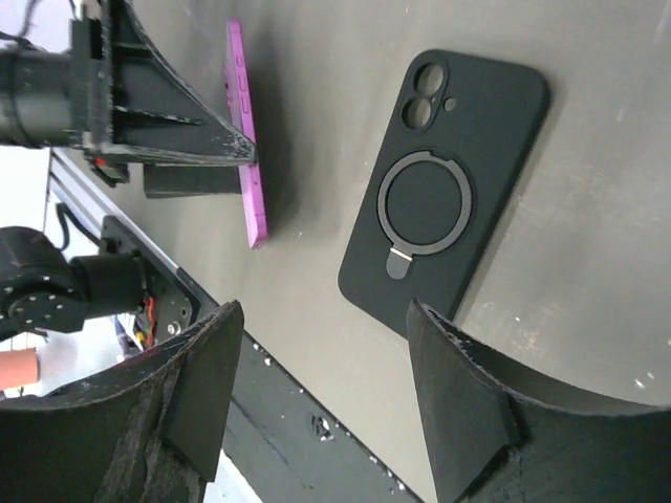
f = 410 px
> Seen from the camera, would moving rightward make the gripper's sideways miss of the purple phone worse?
Yes.
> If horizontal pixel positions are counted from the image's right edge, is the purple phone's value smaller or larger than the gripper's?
Larger.
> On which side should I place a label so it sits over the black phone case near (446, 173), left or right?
Right.
